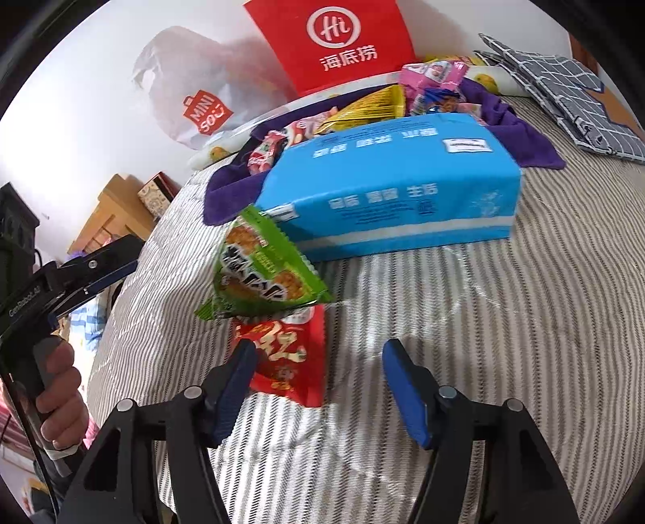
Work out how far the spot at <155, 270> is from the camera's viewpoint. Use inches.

It's 11.8in away.

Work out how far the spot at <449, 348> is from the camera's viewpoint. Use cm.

10.9cm from the camera.

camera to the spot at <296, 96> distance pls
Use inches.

I'd say 16.0in.

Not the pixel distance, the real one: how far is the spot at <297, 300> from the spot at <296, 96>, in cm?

Best guess: 47.1cm.

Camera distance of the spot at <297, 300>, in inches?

The spot at <297, 300> sits about 5.7in away.

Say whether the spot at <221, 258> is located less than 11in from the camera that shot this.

Yes

